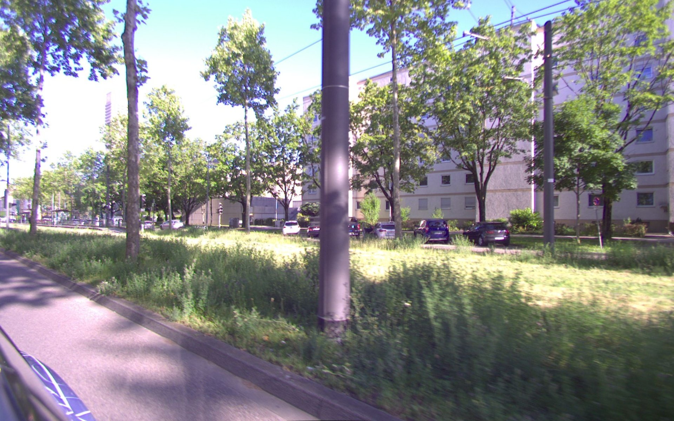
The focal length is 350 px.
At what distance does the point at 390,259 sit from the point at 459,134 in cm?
1947

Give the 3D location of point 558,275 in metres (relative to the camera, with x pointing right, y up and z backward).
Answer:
(5.39, -1.54, -8.33)

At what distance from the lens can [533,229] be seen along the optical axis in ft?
102

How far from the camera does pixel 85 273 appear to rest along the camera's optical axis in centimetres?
751

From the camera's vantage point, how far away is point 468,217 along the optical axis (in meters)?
39.9

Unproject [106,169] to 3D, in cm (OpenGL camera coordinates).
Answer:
(-3236, 554, -5039)

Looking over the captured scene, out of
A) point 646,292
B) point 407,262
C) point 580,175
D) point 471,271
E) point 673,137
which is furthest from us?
point 673,137

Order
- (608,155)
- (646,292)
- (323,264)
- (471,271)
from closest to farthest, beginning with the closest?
(646,292) → (471,271) → (323,264) → (608,155)

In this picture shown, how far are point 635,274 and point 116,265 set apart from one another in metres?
12.5

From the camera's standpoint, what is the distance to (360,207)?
147 feet

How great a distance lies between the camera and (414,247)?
1385 centimetres

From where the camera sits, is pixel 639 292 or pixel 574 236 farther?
pixel 574 236

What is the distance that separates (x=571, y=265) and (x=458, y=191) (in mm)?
31965

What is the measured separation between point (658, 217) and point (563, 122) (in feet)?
63.1

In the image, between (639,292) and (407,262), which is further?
(407,262)

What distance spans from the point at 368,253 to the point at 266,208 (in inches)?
2134

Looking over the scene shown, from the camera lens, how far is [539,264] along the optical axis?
10297mm

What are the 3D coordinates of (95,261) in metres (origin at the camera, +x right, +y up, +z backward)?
(-5.53, -1.20, -8.19)

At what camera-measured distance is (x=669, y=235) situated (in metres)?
28.0

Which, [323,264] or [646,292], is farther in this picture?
[323,264]

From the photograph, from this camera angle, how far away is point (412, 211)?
145ft

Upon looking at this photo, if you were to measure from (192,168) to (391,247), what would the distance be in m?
55.6

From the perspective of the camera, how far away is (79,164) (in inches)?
1904
